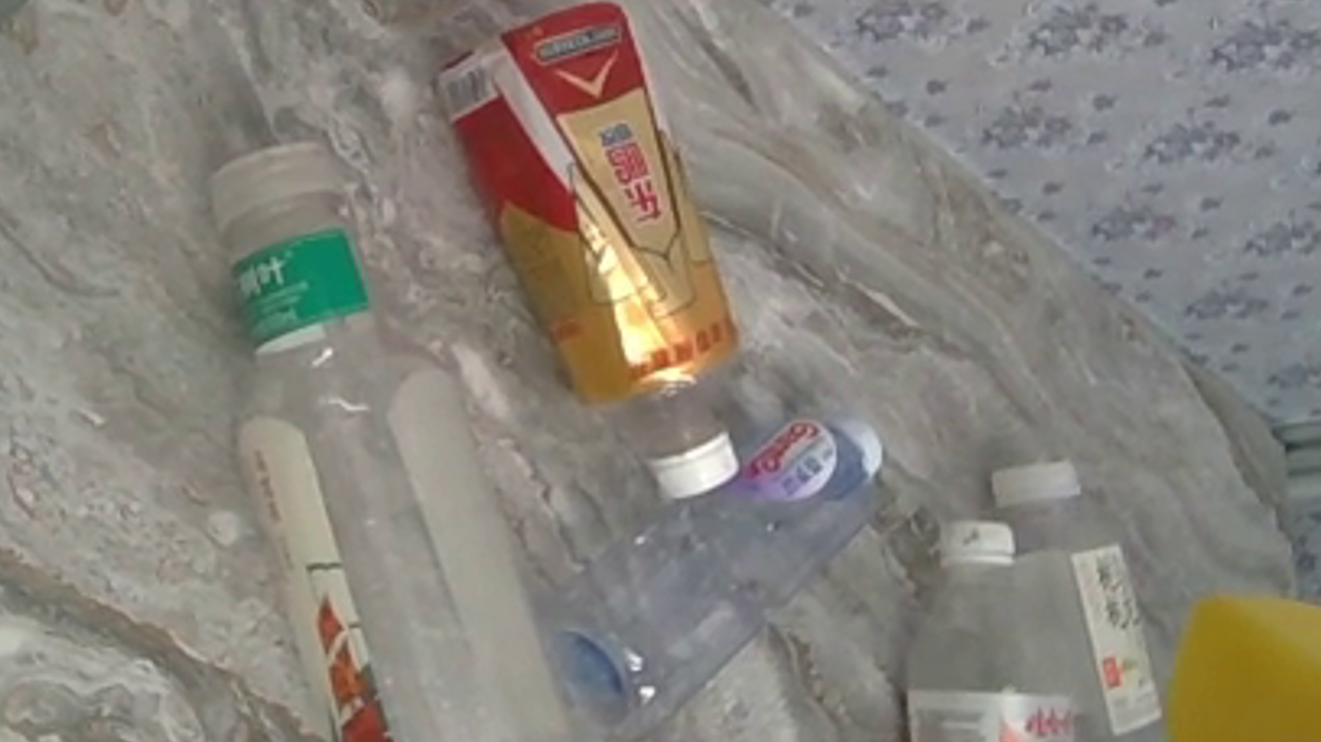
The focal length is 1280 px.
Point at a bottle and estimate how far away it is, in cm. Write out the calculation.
Location: (392, 541)
Edges: (266, 522), (474, 457)
Size in pixels = √((474 - 266)² + (522 - 457)²) = 218 px
Real size ≈ 6.3 cm
Distance = focal length · real size / size in pixels = 1280 · 6.3 / 218 = 37.0 cm
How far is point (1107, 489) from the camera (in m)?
0.729
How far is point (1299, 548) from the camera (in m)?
0.920
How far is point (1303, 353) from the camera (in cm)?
84.9
